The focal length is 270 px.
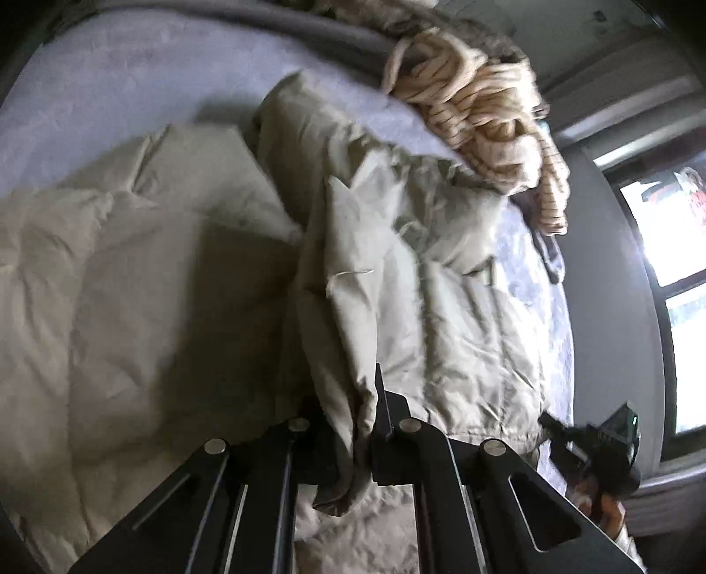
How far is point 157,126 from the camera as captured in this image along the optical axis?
0.407ft

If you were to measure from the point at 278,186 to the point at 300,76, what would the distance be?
0.299ft

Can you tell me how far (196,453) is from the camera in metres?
0.061

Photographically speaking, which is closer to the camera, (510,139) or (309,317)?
(309,317)

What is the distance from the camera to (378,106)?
312 mm

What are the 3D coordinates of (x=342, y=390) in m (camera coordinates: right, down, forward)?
(-0.004, 0.028, 0.082)

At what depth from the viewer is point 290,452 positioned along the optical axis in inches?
2.69

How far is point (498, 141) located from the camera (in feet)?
1.248

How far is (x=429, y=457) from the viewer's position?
0.064 meters

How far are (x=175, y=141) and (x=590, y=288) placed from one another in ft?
3.819

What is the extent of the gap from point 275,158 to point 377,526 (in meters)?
0.220

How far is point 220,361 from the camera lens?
0.322 ft

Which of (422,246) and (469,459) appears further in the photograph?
(422,246)

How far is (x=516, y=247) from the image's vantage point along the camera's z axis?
405mm

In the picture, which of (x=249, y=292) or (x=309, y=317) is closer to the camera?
(x=309, y=317)

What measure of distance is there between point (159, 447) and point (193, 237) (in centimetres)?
8.8

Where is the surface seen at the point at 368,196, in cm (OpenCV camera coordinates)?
(0.8, -6.0, 15.0)

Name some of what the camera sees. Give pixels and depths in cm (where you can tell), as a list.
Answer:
- window (670, 265)
- beige puffer jacket (145, 309): 8.3 cm
- cream striped knit garment (481, 115): 34.4 cm
